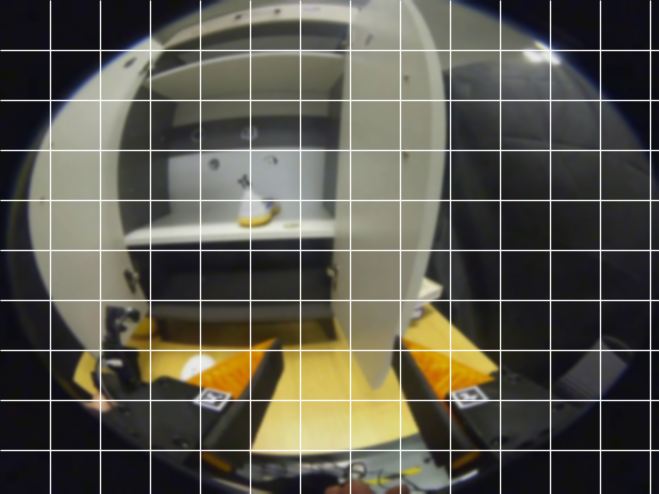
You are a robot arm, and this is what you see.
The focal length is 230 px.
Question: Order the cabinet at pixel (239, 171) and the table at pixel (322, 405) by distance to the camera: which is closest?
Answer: table

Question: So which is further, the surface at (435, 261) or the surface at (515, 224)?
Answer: surface at (435, 261)

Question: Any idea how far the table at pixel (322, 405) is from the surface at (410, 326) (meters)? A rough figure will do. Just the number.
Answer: 0.38

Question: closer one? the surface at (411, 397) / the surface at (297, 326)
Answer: surface at (411, 397)

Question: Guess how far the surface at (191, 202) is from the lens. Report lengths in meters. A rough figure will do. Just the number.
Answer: 0.57

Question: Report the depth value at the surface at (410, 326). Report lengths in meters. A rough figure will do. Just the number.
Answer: 0.58

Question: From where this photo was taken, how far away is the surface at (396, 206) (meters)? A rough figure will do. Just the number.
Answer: 0.19

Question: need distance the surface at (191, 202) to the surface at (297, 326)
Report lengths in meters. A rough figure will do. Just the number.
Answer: 0.52

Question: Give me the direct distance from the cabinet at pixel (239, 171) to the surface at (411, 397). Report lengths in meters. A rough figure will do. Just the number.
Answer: 0.67

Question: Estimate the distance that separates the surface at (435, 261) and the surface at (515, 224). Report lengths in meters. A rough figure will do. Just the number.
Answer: 0.48

